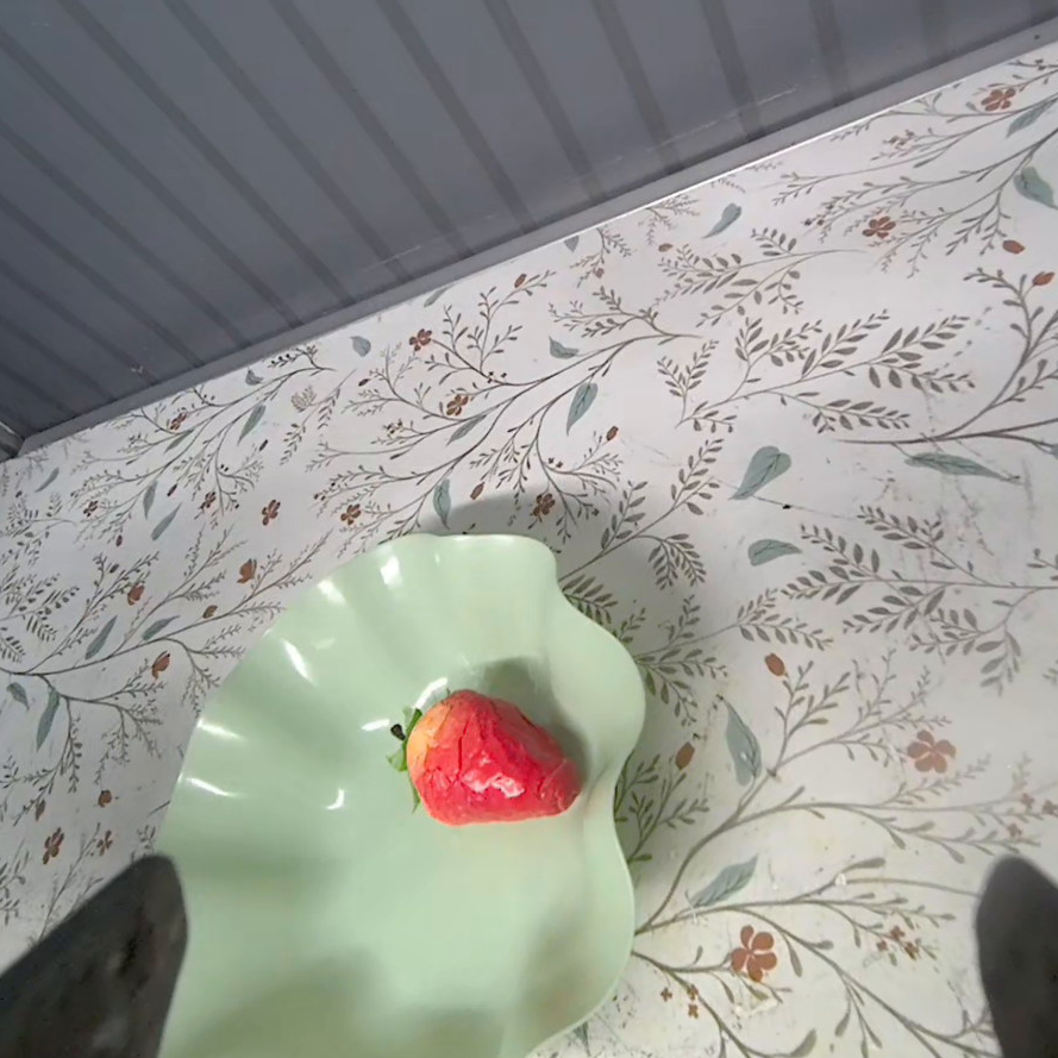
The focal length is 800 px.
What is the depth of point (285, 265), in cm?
62.8
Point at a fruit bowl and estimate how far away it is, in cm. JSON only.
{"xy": [398, 947], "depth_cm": 33.5}
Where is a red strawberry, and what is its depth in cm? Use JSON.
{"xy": [484, 764], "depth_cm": 30.6}
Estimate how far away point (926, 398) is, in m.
0.356
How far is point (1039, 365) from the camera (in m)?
0.340
